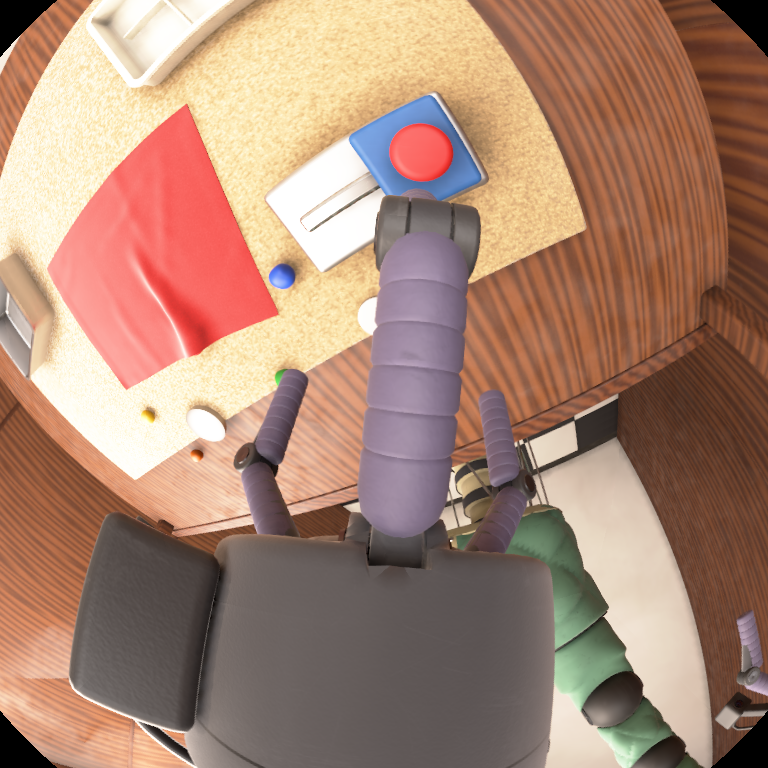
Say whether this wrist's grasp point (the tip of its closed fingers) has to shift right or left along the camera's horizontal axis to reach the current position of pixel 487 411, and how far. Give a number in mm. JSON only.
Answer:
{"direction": "right", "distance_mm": 42}

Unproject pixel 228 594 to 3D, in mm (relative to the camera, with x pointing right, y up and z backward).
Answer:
(-25, -34, -36)

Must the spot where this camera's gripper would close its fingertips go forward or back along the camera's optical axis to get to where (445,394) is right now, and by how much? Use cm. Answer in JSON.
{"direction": "back", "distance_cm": 9.0}

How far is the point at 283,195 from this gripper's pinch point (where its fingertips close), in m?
0.124

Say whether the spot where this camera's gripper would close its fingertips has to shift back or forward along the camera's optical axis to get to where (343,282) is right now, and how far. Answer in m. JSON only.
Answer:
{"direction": "forward", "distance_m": 0.116}

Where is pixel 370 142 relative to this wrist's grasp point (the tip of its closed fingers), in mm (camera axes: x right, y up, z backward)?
(-14, 99, 15)

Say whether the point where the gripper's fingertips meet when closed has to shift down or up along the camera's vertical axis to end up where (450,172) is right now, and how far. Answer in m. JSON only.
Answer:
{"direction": "up", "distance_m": 0.087}

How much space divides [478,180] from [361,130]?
64mm

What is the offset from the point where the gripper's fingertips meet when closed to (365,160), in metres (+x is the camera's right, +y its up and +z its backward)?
(-0.016, 0.092, 0.008)

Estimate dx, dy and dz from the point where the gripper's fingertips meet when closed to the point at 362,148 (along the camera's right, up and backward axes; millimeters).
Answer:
(-18, 96, 13)

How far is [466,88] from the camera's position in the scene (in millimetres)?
141

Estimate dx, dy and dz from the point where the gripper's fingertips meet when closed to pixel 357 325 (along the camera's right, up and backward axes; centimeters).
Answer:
(-3.1, 3.5, -14.2)

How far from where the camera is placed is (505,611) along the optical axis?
0.107 feet

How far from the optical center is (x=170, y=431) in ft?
1.226

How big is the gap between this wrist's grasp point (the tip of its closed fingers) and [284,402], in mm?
58

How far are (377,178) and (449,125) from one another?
0.047 meters

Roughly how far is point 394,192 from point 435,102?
0.054 meters

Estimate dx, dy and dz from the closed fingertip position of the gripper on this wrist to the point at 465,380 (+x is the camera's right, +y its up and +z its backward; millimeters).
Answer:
(83, -15, -198)

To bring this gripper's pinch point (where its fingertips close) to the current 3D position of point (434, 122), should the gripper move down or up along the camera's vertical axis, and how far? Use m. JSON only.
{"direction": "up", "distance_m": 0.108}

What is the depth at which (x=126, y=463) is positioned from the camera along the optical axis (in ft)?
1.470
